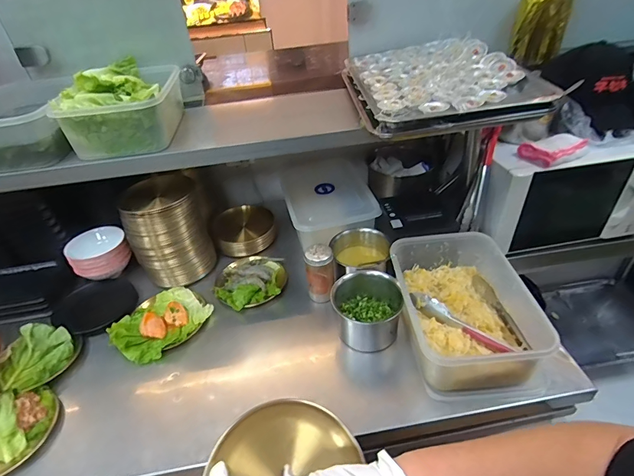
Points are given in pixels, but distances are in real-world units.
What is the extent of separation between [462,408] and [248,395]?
1.202ft

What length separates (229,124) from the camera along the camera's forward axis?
1.113 meters

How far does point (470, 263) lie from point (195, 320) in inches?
23.90

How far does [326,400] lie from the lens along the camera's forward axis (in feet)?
2.196

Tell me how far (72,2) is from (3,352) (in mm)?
812

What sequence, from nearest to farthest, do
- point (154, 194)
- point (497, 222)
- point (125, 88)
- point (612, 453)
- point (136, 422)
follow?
1. point (612, 453)
2. point (136, 422)
3. point (125, 88)
4. point (154, 194)
5. point (497, 222)

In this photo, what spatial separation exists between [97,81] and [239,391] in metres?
0.656

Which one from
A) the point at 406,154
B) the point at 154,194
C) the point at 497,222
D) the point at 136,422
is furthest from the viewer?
the point at 406,154

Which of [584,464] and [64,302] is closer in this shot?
[584,464]

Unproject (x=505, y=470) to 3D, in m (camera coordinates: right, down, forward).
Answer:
(0.167, 0.206, 0.344)

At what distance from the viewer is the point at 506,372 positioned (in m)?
0.622

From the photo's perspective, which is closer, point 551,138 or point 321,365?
point 321,365

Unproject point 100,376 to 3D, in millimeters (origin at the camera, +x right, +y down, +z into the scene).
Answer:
(-426, 272, 760)

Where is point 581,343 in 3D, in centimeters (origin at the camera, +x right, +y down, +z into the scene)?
(107.4, 42.8, 157.3)

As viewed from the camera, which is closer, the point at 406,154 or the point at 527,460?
the point at 527,460

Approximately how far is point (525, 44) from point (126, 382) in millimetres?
1380

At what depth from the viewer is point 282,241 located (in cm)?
107.9

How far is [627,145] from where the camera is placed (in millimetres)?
859

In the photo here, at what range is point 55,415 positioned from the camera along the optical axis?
684mm

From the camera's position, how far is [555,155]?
84.4cm

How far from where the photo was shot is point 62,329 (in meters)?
0.802

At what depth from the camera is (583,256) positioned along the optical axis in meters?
1.127

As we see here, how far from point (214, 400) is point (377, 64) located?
87.4 centimetres
